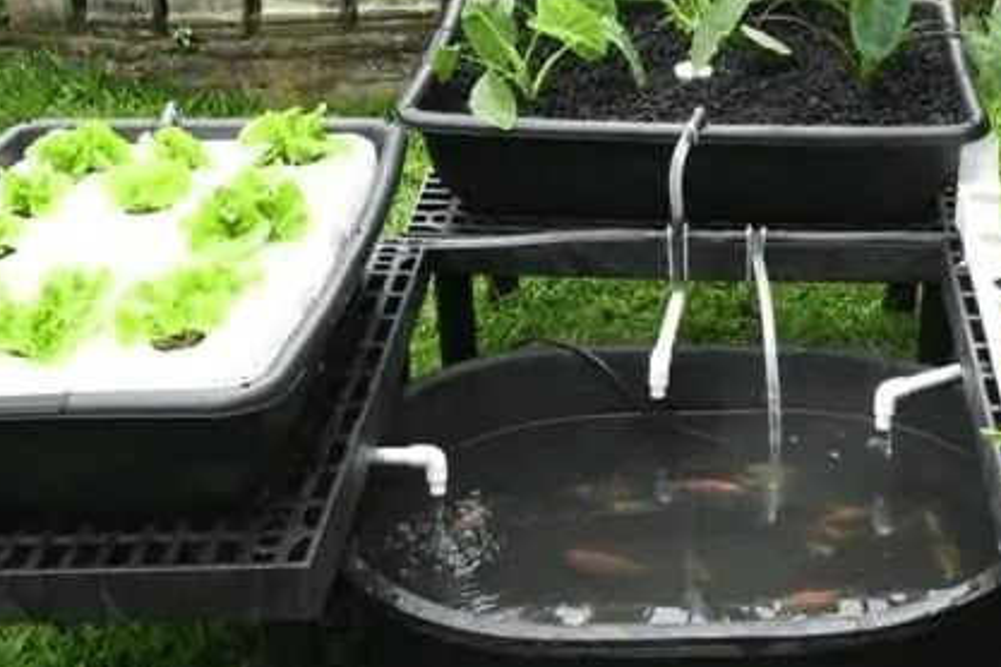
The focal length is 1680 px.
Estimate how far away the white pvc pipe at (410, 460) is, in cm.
171.3
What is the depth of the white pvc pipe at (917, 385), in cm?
179.8
